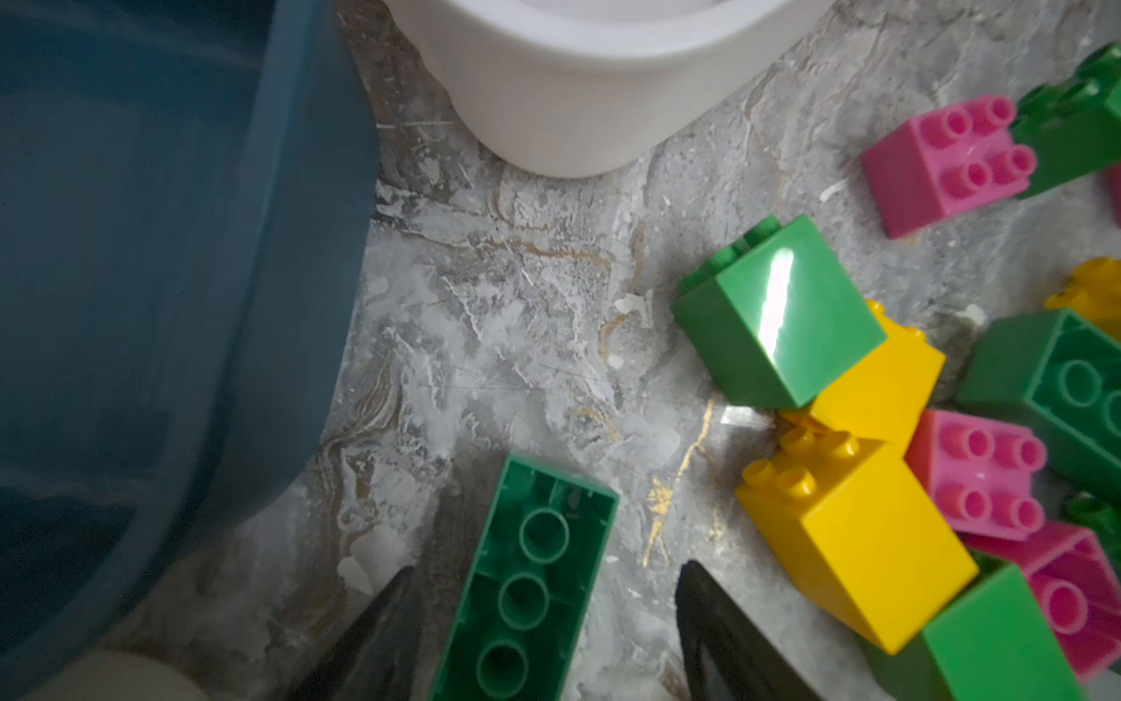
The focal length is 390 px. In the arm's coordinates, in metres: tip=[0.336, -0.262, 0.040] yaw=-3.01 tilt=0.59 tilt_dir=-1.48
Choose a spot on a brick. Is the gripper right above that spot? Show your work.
Brick: at (521, 582)
Spot straight below the gripper: (543, 573)
Offset right in the image ≈ -0.005 m
Offset up in the image ≈ -0.003 m
Image right, in the arm's axes = (cos(yaw), sin(yaw)) = (cos(-3.01), sin(-3.01)) = (-0.991, -0.131)
Image up, in the arm's axes = (-sin(yaw), cos(yaw)) = (0.131, -0.991)
Move = offset right × image right + offset up × image up = -0.005 × (-0.991, -0.131) + (-0.003) × (0.131, -0.991) = (0.005, 0.004) m
Goal = tip + move = (0.336, -0.262) + (0.005, 0.004) = (0.341, -0.258) m
Length of the move = √(0.005² + 0.004²) = 0.006 m
Lined up (within 0.02 m)? 0.006 < 0.02, so yes
